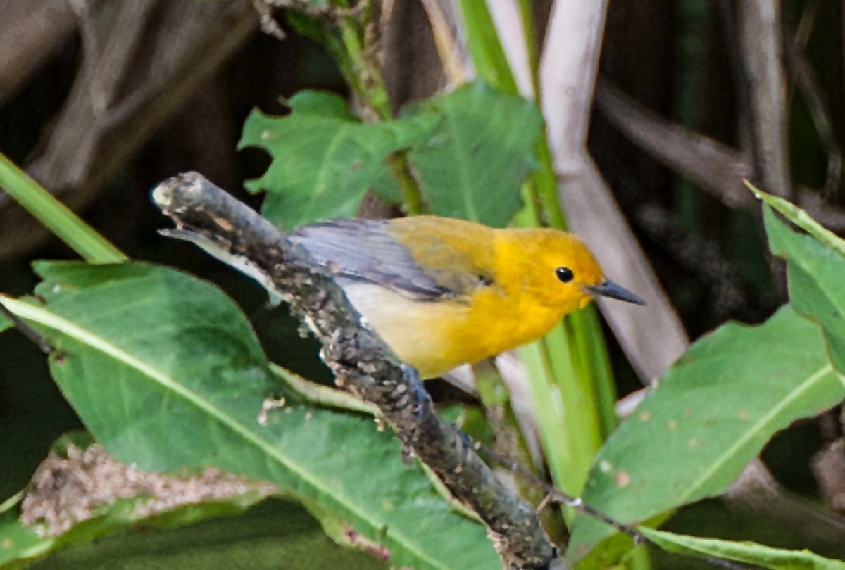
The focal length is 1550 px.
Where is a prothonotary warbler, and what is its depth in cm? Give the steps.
Pixel: (455, 282)
Endpoints: (291, 239), (641, 300)
Size in pixels = sqrt((641 - 291)^2 + (300 - 239)^2) = 355 px
Actual size ≈ 9.3 cm
Distance from the camera = focal length * actual size / size in pixels = 1550 * 9.3 / 355 = 40.6 cm
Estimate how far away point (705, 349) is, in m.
0.381
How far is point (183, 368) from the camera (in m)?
0.371
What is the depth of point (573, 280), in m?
0.408
